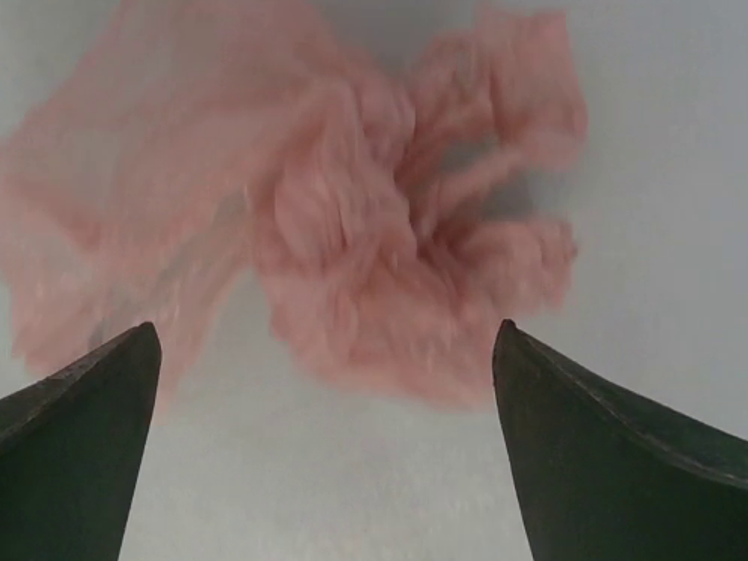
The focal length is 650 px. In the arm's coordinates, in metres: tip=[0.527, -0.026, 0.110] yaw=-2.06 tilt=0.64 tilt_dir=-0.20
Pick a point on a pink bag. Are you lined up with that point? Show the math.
Pink bag: pixel (319, 239)
Going straight down, the gripper lands at: (359, 280)
Gap right in the image ≈ -0.012 m
Gap up in the image ≈ 0.012 m
Image right, in the arm's axes = (cos(yaw), sin(yaw)) = (cos(-2.06), sin(-2.06)) = (-0.470, -0.883)
Image up, in the arm's axes = (-sin(yaw), cos(yaw)) = (0.883, -0.470)
Move = gap right × image right + gap up × image up = -0.012 × (-0.470, -0.883) + 0.012 × (0.883, -0.470) = (0.016, 0.005) m
New position = tip + move = (0.527, -0.026) + (0.016, 0.005) = (0.543, -0.021) m
Length of the move = √(0.016² + 0.005²) = 0.017 m
Lined up (within 0.02 m)? 0.017 < 0.02, so yes
